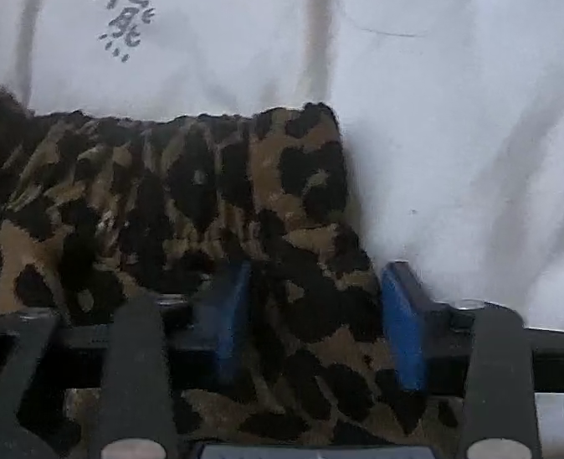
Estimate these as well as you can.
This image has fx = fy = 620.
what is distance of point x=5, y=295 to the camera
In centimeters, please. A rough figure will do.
roughly 14 centimeters
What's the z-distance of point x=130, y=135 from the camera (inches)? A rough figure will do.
roughly 7 inches
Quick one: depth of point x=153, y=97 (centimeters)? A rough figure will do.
roughly 21 centimeters
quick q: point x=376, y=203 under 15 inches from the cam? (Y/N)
Y
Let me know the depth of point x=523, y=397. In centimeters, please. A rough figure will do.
roughly 7 centimeters
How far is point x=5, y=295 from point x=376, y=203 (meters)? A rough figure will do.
roughly 0.10 meters
